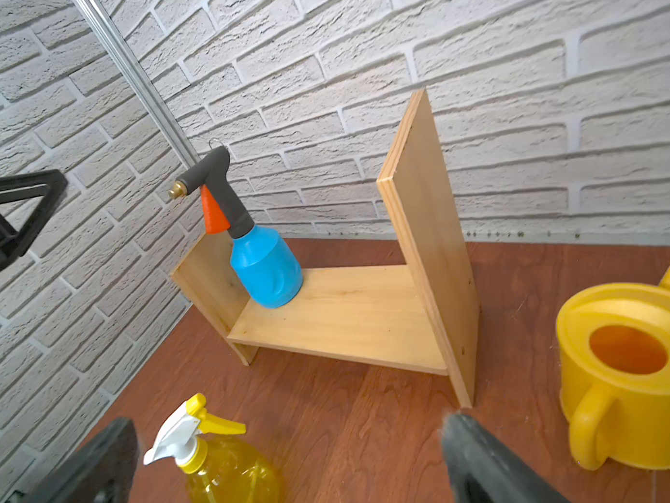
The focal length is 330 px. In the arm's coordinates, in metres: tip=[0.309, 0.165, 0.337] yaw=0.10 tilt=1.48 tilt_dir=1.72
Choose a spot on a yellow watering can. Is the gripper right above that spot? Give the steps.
Yellow watering can: at (649, 350)
Going straight down, the gripper lands: below the image
Offset right in the image: about 0.199 m
Offset up in the image: about 0.122 m
Image right, in the arm's axes = (cos(yaw), sin(yaw)) = (cos(0.10), sin(0.10)) = (0.995, 0.100)
Image up, in the arm's axes = (-sin(yaw), cos(yaw)) = (-0.100, 0.995)
Move = offset right * image right + offset up * image up = 0.199 * (0.995, 0.100) + 0.122 * (-0.100, 0.995) = (0.186, 0.141) m
Target = tip + move = (0.309, 0.165) + (0.186, 0.141) = (0.495, 0.306) m
Length of the move = sqrt(0.186^2 + 0.141^2) = 0.233 m
Lined up (within 0.02 m)? 0.233 >= 0.02, so no
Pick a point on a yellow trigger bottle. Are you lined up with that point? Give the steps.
Yellow trigger bottle: at (233, 481)
Going straight down, the gripper lands: below the image
Offset right in the image: about -0.198 m
Offset up in the image: about 0.125 m
Image right, in the arm's axes = (cos(yaw), sin(yaw)) = (cos(0.10), sin(0.10)) = (0.995, 0.100)
Image up, in the arm's axes = (-sin(yaw), cos(yaw)) = (-0.100, 0.995)
Move = offset right * image right + offset up * image up = -0.198 * (0.995, 0.100) + 0.125 * (-0.100, 0.995) = (-0.210, 0.105) m
Target = tip + move = (0.309, 0.165) + (-0.210, 0.105) = (0.099, 0.270) m
Length of the move = sqrt((-0.210)^2 + 0.105^2) = 0.235 m
Lined up (within 0.02 m)? 0.235 >= 0.02, so no
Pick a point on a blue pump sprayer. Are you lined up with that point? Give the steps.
Blue pump sprayer: at (265, 265)
Going straight down, the gripper lands: below the image
Offset right in the image: about -0.125 m
Offset up in the image: about 0.355 m
Image right, in the arm's axes = (cos(yaw), sin(yaw)) = (cos(0.10), sin(0.10)) = (0.995, 0.100)
Image up, in the arm's axes = (-sin(yaw), cos(yaw)) = (-0.100, 0.995)
Move = offset right * image right + offset up * image up = -0.125 * (0.995, 0.100) + 0.355 * (-0.100, 0.995) = (-0.160, 0.341) m
Target = tip + move = (0.309, 0.165) + (-0.160, 0.341) = (0.149, 0.506) m
Length of the move = sqrt((-0.160)^2 + 0.341^2) = 0.377 m
Lined up (within 0.02 m)? 0.377 >= 0.02, so no
